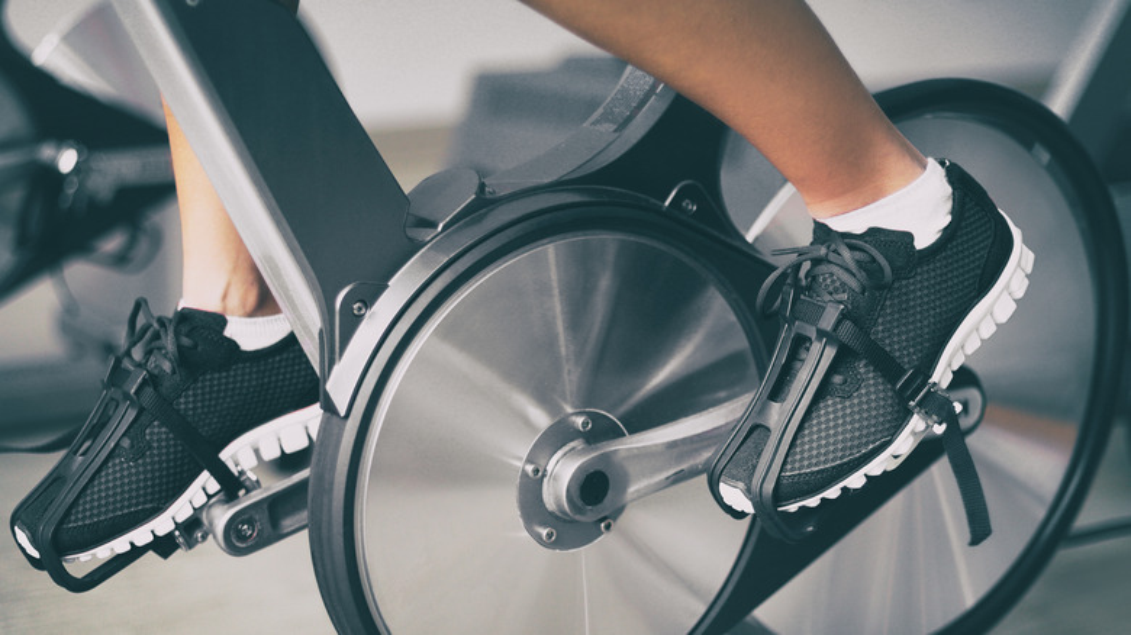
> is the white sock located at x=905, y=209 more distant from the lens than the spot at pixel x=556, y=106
no
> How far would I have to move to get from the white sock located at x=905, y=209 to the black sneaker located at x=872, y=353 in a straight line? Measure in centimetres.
approx. 9.5 cm
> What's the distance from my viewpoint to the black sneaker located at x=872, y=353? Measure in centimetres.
approx. 90.8 cm
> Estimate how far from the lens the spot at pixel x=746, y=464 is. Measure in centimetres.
approx. 90.5 cm
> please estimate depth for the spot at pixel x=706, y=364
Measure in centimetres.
approx. 100.9 cm
